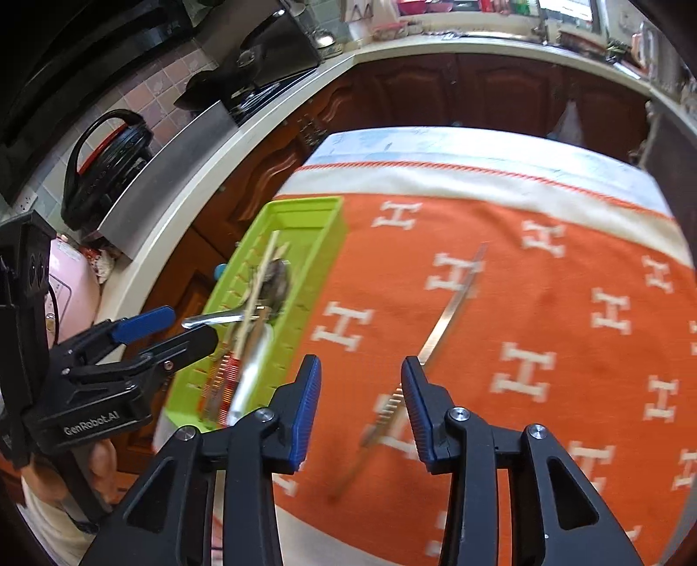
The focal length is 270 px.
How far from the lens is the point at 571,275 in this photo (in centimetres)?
20.5

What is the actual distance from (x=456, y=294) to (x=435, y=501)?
182mm

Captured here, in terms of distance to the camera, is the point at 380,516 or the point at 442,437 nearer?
the point at 442,437

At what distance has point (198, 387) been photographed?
0.260 m

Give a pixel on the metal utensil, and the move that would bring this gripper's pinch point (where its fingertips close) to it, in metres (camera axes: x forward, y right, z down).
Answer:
[449, 318], offset (0.100, 0.078, -0.019)

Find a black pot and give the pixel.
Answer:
[105, 166]

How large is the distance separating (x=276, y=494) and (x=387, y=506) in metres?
0.104

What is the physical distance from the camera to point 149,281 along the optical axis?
0.314 m

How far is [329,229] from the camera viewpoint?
0.272 meters

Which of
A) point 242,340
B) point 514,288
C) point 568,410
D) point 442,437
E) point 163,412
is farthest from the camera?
point 163,412

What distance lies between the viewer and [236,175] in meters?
0.443

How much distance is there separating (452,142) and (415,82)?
1.954 ft

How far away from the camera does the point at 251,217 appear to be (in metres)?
0.515

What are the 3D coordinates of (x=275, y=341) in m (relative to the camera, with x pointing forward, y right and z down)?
(0.223, -0.073, 0.037)

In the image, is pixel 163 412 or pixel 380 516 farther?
pixel 163 412

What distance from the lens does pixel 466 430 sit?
0.223 ft

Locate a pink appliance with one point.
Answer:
(72, 288)

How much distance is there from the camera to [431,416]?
0.252 ft

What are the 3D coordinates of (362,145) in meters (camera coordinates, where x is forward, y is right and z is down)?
(0.428, 0.004, -0.279)

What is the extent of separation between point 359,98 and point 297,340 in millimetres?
909
